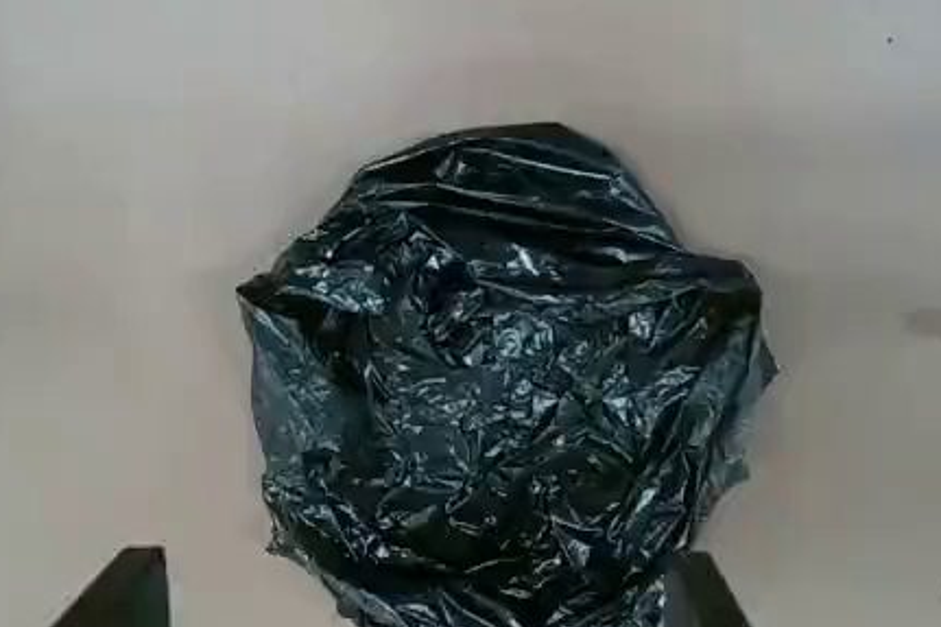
In gripper-forward terms, how far away is the black bag at (505, 405) from the tips? Round it.
41cm

How far left/right must the TCP travel to sit in line with the black bag at (505, 405)? Round it.
Right 3cm

